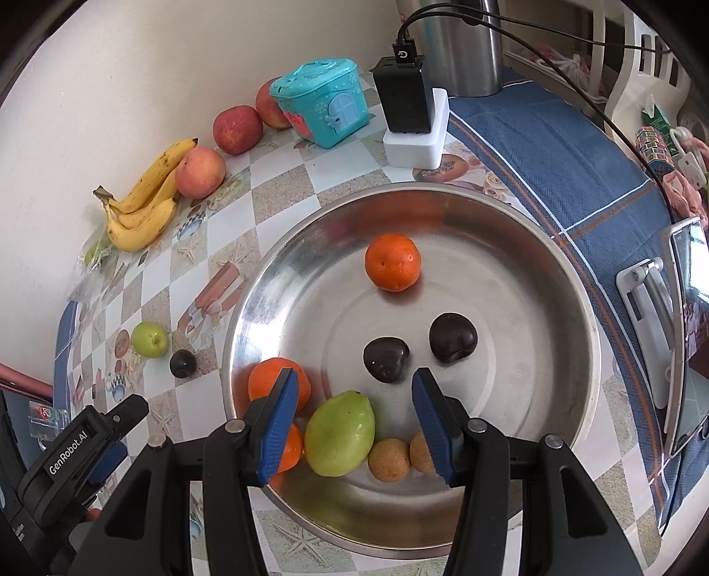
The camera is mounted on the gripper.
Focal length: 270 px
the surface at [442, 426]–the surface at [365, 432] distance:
6.8 centimeters.
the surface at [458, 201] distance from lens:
16.1 centimeters.
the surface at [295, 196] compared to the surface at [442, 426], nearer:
The surface at [442, 426].
